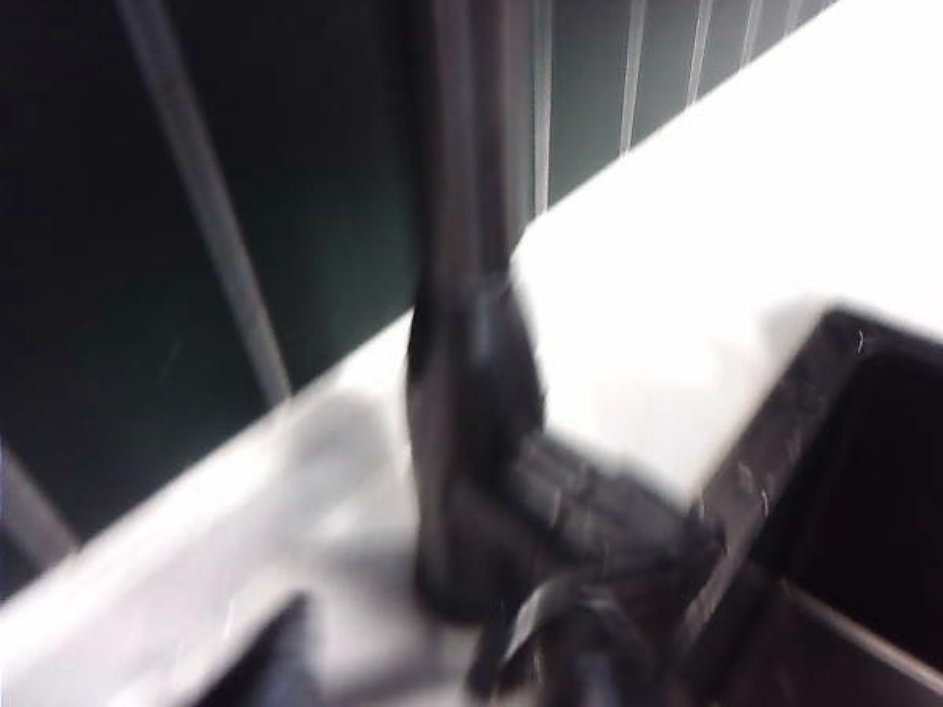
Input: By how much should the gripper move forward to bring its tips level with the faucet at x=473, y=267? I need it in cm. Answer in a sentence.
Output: The axial distance from the jaws to the faucet at x=473, y=267 is 7.6 centimetres.
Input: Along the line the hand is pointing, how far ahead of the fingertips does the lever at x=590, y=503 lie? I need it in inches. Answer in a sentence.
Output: The remaining forward travel before the fingers are even with the lever at x=590, y=503 is 2.6 inches.
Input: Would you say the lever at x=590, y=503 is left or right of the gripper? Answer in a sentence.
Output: To reach the lever at x=590, y=503, the hand has to go right.
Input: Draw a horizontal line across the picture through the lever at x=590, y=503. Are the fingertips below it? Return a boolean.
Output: True.
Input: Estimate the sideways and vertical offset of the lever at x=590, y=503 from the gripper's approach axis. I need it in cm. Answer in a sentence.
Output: Aligning the claw with the lever at x=590, y=503 in the gripper frame takes 2.6 centimetres to the right and 4.1 centimetres down.
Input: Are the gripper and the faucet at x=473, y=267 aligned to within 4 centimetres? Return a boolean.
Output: true
